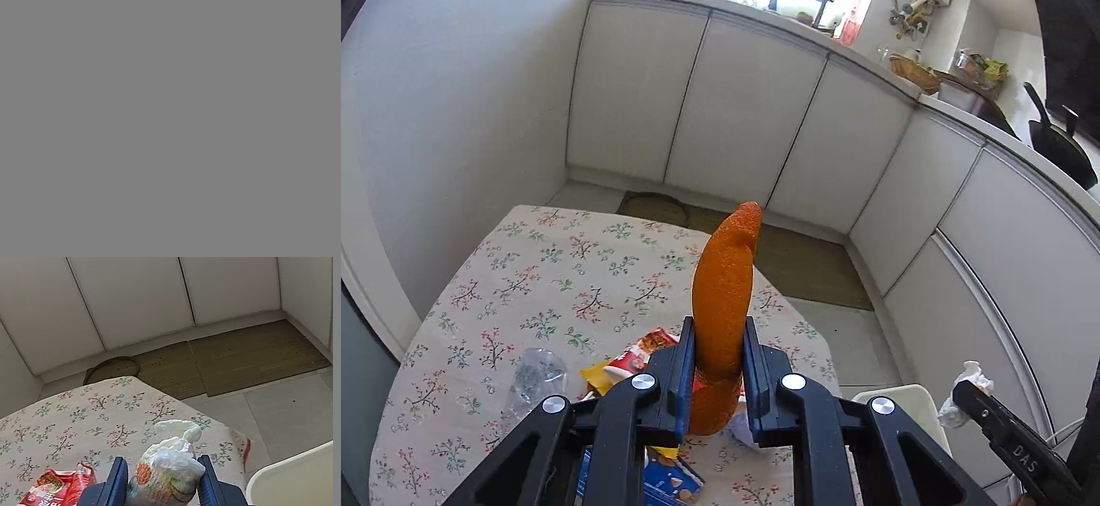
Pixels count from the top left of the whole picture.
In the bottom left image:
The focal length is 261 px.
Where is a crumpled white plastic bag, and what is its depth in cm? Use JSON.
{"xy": [162, 484], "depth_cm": 11.2}
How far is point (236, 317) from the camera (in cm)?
105.9
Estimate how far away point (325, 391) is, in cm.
73.3
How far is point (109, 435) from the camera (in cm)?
46.7
